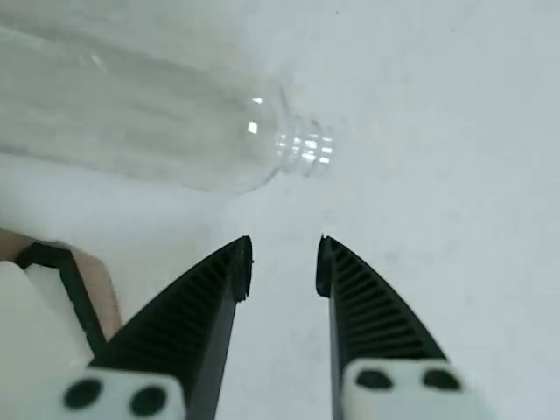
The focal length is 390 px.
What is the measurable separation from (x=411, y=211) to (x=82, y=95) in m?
0.16

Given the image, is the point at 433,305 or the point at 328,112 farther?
the point at 433,305

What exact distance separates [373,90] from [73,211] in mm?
136

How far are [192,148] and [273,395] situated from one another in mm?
144

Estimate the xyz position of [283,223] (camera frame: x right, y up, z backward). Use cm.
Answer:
(-0.2, -0.6, -18.6)

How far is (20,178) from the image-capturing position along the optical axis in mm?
150

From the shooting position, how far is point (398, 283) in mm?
217

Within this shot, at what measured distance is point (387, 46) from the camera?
171 mm

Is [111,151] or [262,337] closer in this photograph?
[111,151]

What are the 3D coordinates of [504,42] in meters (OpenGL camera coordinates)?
(0.104, 0.080, -0.189)

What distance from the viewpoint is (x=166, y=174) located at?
0.532 ft

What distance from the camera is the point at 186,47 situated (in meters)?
0.15

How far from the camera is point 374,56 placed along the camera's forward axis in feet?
0.56

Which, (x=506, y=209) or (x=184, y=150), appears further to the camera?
(x=506, y=209)

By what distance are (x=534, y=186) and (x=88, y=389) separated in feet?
0.78

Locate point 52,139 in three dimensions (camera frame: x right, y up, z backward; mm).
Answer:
(-87, 26, -146)

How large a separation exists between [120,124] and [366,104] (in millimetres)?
103

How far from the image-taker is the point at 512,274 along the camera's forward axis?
0.787ft

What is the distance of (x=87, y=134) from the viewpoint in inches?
5.86

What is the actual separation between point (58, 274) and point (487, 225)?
21.3 cm

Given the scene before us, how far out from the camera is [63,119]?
0.475 feet
